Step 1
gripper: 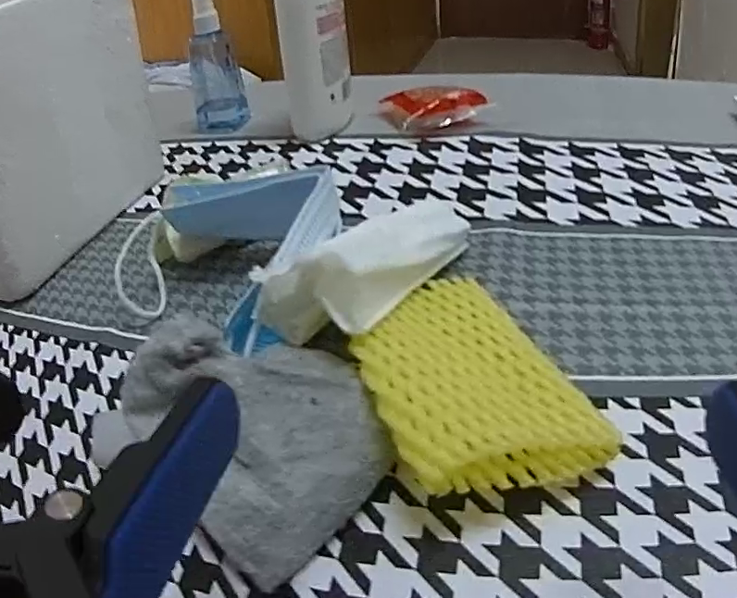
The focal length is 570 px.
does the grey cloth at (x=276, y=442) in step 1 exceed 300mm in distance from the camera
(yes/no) No.
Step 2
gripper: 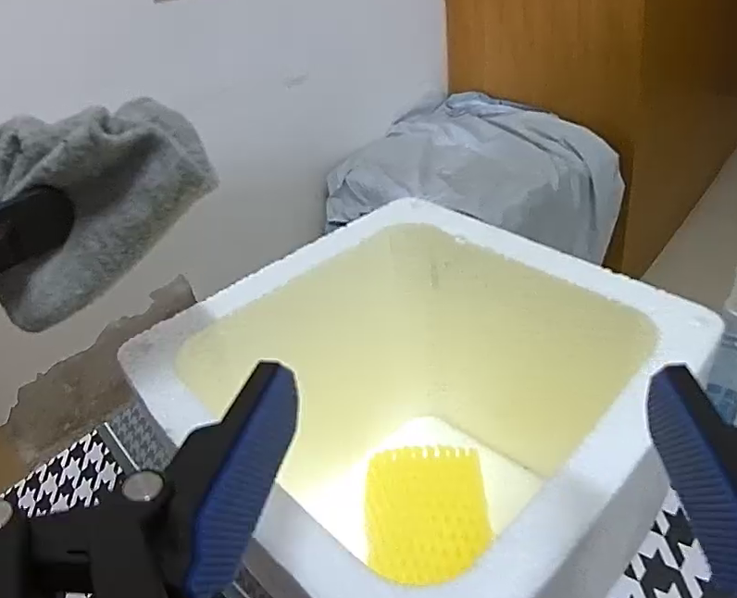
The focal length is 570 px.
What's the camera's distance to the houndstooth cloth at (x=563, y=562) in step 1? 153mm.
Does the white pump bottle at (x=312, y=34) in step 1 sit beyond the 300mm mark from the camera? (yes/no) Yes.
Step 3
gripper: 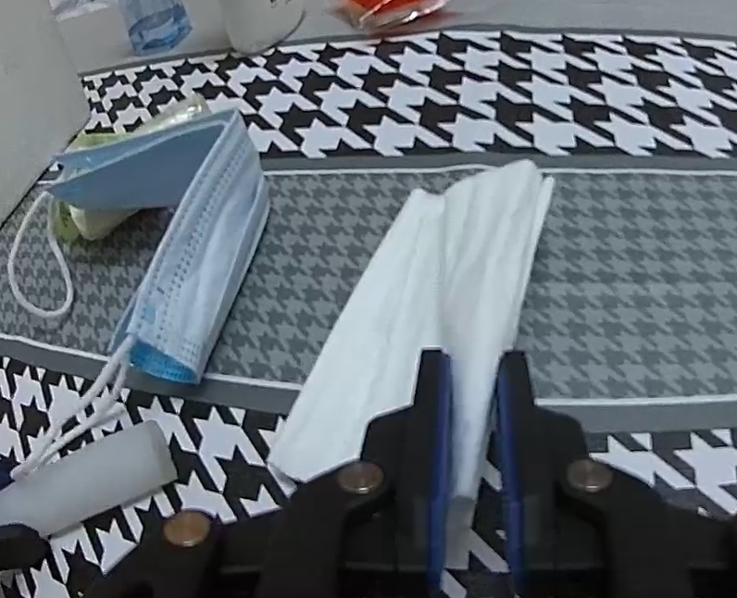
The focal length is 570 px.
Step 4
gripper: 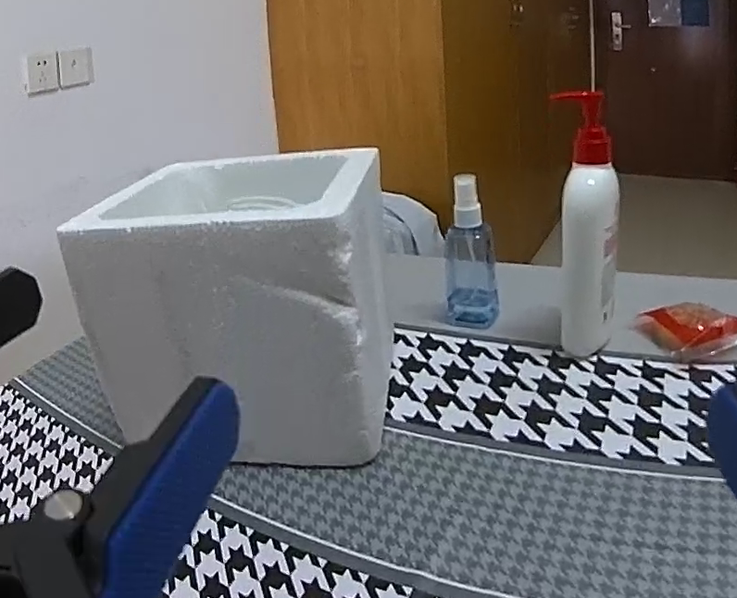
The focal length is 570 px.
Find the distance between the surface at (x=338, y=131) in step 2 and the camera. 1364mm.
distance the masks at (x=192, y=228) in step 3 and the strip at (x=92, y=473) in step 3 87mm.
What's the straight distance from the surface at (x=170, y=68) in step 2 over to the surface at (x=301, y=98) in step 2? 344mm.
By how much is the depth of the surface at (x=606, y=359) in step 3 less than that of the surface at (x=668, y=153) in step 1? 188mm.
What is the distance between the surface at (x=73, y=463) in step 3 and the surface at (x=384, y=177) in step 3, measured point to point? 166mm.
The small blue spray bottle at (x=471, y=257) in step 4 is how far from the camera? 467mm.
